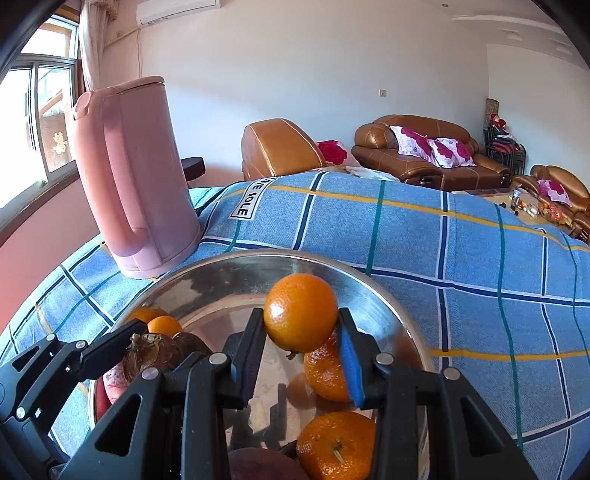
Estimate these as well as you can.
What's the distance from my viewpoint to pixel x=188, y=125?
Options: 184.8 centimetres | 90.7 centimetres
184.8 centimetres
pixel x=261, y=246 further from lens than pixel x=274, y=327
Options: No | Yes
Yes
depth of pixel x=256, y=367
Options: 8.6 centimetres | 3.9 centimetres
8.6 centimetres
